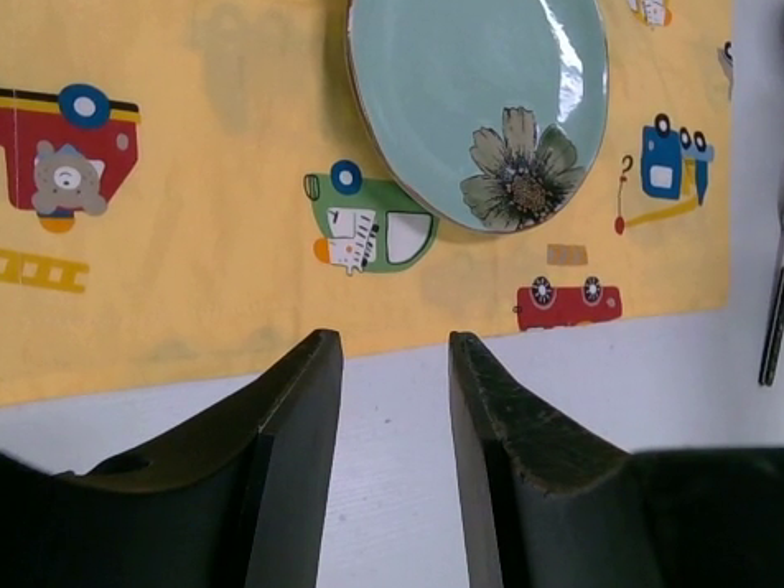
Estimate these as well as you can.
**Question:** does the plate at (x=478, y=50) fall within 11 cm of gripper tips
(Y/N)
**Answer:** N

